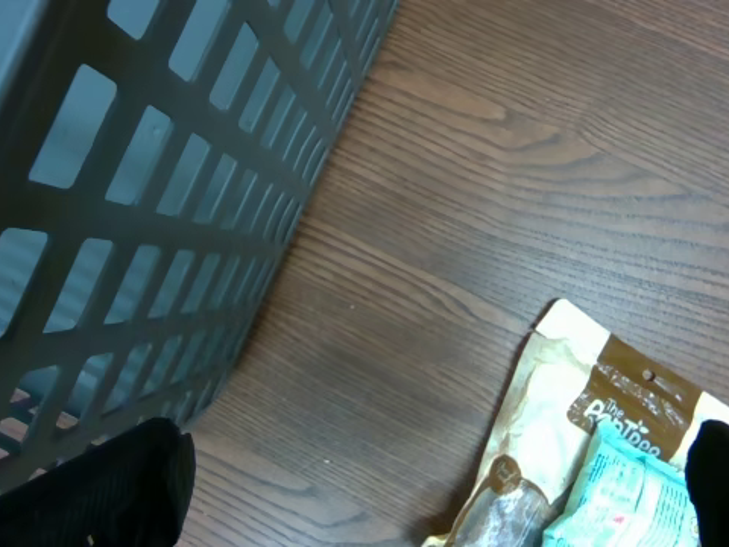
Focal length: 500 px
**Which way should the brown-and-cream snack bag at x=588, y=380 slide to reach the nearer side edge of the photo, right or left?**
Right

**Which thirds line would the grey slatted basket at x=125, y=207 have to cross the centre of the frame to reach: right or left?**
Right

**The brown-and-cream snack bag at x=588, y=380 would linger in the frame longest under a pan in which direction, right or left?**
Right

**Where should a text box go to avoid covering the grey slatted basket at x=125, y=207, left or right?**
Right

